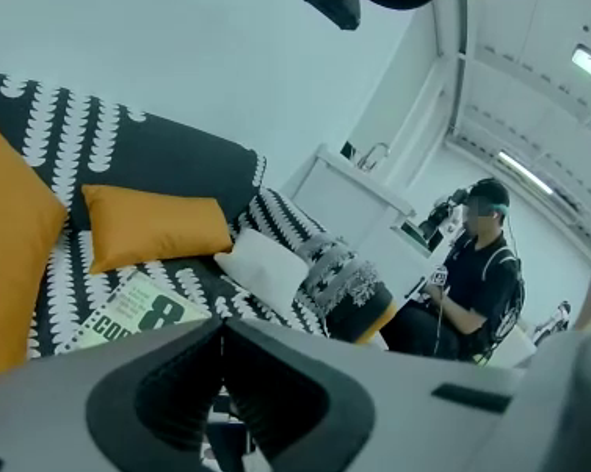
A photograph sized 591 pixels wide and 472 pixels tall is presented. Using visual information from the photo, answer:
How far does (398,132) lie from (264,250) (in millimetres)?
2666

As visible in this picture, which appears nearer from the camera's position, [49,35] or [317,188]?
[49,35]

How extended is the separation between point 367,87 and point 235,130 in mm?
877

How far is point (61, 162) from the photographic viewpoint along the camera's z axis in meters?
0.300

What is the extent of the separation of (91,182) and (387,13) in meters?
1.449

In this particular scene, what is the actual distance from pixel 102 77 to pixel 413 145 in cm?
324.8

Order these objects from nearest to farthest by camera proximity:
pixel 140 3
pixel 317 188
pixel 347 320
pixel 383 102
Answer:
pixel 140 3, pixel 347 320, pixel 317 188, pixel 383 102

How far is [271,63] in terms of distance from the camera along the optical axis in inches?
24.95

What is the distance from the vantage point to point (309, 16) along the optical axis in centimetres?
61.0

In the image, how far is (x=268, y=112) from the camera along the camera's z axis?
2.499 ft

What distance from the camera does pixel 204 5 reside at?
37.3cm

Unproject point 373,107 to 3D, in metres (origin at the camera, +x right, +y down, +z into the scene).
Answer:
(0.650, -0.963, 1.713)

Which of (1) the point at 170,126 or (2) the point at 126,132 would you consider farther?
(1) the point at 170,126

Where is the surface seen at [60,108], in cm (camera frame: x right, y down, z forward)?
(-43.6, -24.0, 26.3)

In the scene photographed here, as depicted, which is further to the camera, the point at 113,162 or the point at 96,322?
the point at 113,162

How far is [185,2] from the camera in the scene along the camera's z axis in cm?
33.8

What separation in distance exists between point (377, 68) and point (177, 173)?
1203 millimetres

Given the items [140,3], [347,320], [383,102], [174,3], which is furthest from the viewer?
[383,102]

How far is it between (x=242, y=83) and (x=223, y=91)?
70 mm

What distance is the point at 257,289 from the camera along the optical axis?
576 mm

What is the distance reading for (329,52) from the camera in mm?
789

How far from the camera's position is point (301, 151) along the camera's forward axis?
107.2 centimetres

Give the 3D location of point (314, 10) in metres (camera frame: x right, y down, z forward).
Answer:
(0.116, -0.740, 0.606)
